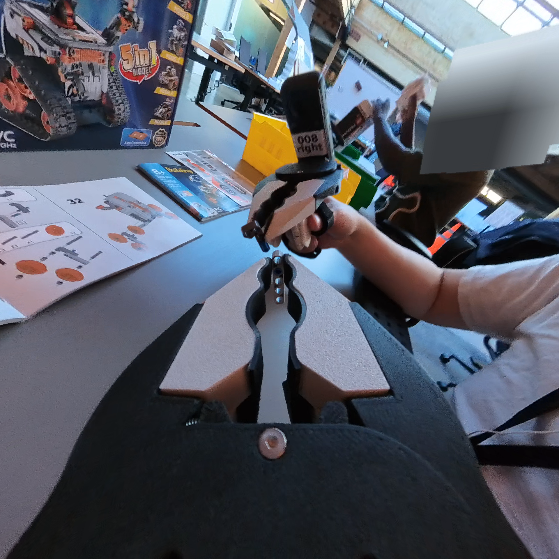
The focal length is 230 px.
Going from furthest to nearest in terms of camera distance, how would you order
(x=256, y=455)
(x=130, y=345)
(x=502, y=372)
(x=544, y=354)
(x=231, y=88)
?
1. (x=231, y=88)
2. (x=502, y=372)
3. (x=544, y=354)
4. (x=130, y=345)
5. (x=256, y=455)

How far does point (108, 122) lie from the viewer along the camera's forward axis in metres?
0.301

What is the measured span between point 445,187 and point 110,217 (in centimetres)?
107.6

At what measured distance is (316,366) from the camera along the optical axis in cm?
7.0

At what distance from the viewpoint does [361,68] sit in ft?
10.016

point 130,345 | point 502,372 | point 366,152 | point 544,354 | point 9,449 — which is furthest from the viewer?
point 366,152

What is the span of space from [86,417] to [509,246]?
4.097 feet

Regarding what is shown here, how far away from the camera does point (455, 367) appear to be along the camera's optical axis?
6.305 feet

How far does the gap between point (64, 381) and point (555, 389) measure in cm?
39.4

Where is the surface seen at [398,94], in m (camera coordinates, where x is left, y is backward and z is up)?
(-1.569, -3.087, 2.431)

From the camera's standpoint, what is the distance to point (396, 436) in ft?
0.179

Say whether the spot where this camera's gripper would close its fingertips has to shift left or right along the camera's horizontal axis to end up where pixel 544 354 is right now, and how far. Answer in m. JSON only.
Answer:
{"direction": "right", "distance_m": 0.280}

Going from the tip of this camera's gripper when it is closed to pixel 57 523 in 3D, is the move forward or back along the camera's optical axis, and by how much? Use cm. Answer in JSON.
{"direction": "back", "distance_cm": 11.0}

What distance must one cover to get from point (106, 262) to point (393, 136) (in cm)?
103.4

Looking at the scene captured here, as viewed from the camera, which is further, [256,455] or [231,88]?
[231,88]

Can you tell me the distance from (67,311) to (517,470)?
38.8 cm

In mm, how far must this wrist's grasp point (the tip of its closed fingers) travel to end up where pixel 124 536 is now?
130

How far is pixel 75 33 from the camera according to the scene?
0.222 meters

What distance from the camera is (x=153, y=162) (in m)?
0.366

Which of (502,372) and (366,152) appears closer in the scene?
(502,372)

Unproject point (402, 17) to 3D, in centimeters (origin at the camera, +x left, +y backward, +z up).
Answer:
(-254.6, -486.6, 543.4)

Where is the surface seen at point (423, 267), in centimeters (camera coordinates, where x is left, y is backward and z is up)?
(-23.9, -38.8, 2.0)

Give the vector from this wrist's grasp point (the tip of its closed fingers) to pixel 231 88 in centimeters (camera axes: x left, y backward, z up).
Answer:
(96.4, -451.4, 378.9)

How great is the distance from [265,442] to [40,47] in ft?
1.173

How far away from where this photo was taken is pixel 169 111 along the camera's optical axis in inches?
14.66

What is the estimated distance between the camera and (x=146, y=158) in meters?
0.362

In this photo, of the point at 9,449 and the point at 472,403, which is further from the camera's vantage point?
the point at 472,403
